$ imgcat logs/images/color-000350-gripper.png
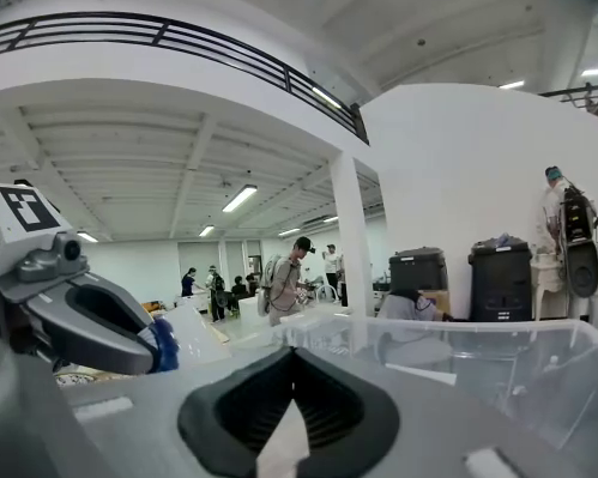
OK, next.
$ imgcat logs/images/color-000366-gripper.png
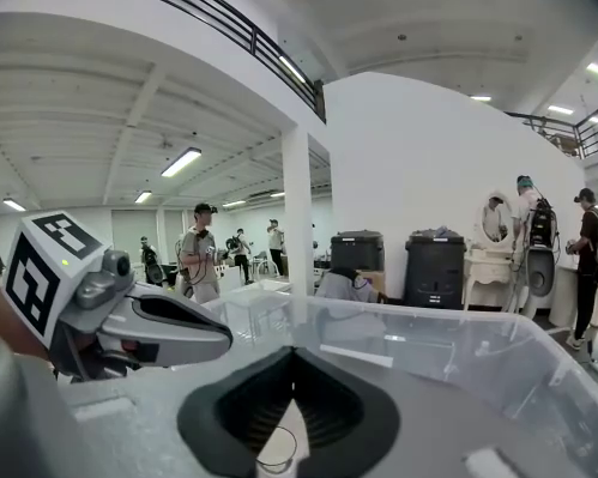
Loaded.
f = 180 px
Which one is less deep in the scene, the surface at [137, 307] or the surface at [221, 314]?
surface at [137, 307]

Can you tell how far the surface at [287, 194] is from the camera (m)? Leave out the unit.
2.06

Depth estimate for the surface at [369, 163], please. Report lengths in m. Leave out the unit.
2.42

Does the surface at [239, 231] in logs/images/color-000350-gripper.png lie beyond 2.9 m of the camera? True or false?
true

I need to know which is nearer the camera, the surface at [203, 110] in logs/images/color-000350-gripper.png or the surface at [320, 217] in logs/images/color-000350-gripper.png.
surface at [203, 110] in logs/images/color-000350-gripper.png

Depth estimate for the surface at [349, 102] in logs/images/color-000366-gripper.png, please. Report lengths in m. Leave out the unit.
2.51

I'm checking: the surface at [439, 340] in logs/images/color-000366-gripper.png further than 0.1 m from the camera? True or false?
true

